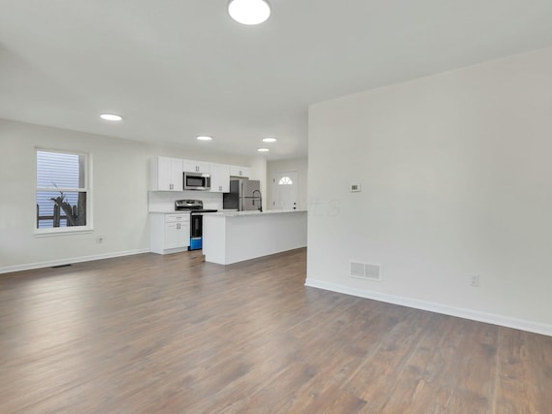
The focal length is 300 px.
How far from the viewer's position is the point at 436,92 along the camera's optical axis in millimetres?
3013

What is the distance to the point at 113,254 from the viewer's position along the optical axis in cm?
605

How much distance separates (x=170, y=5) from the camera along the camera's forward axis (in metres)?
1.96

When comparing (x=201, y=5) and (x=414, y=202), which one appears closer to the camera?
(x=201, y=5)

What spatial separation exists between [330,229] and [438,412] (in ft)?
7.59

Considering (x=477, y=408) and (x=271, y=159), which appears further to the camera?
(x=271, y=159)

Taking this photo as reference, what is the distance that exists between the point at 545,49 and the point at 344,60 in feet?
5.40

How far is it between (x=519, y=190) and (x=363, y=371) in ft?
6.77

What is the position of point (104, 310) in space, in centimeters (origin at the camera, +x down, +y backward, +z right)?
(106, -311, -175)

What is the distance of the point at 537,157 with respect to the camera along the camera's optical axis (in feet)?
8.31

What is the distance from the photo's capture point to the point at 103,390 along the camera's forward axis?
181 cm

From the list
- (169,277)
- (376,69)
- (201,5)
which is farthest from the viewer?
(169,277)

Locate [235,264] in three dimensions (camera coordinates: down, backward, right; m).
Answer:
(1.01, -5.33, -0.71)

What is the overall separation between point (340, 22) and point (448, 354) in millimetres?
2543

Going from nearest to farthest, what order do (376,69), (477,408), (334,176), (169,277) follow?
(477,408), (376,69), (334,176), (169,277)

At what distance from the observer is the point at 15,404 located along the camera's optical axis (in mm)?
1676

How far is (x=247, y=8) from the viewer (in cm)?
194

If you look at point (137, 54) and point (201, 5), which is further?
point (137, 54)

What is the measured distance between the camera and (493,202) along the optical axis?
2721 mm

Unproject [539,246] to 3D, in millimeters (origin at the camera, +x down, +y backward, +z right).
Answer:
(336, -2530, 2229)

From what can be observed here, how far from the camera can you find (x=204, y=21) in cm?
215

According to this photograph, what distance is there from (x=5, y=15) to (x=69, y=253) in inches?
172

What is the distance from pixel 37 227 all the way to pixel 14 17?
13.4 ft
